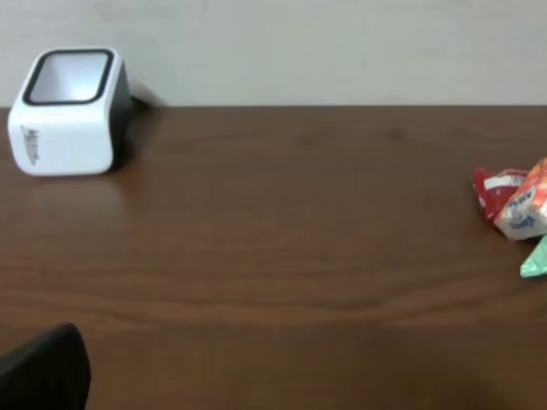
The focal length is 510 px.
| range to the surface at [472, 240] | 38.0 cm |
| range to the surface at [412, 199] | 43.0 cm |
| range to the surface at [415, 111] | 57.9 cm |
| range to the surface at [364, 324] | 32.1 cm |
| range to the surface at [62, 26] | 58.1 cm |
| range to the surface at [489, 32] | 53.7 cm |
